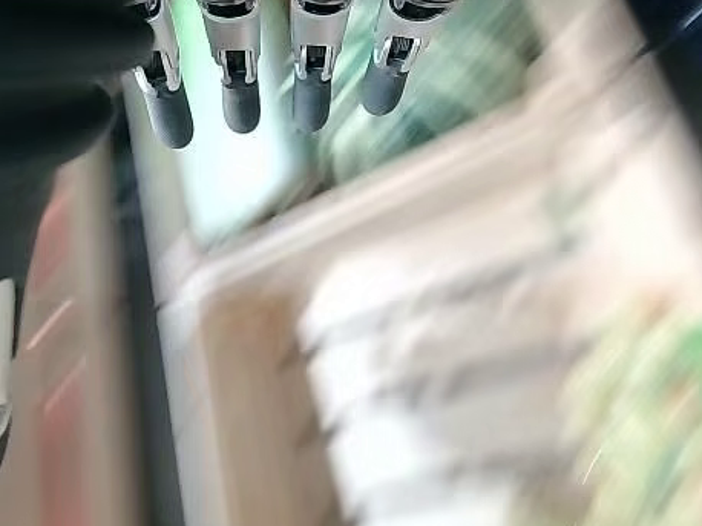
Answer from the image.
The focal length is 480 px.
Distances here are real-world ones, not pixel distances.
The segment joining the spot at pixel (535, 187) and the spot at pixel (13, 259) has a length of 38.3 cm.
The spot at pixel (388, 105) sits 19.4 cm from the camera.
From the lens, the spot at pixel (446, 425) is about 48.6 cm away.
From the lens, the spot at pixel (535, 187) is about 39.3 cm away.
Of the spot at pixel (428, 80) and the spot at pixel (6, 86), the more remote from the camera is the spot at pixel (428, 80).
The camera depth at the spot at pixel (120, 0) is 5.6 cm.
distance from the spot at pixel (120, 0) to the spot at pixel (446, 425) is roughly 48.2 cm
